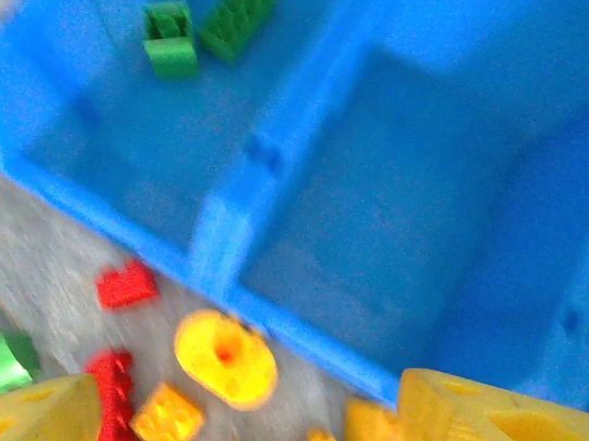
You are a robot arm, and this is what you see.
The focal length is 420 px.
(1) If the gripper moves 26 cm straight forward, do its fingertips overshoot the position level with the yellow brick @ x=168, y=422? Answer yes or no.
Solution: yes
(2) Which side of the frame should the yellow brick @ x=168, y=422 be slid toward to align with the gripper?
Solution: right
(3) Relative to the photo, should the yellow brick @ x=168, y=422 be pushed down or up so it arrives at the green brick @ x=245, y=9?
Solution: up
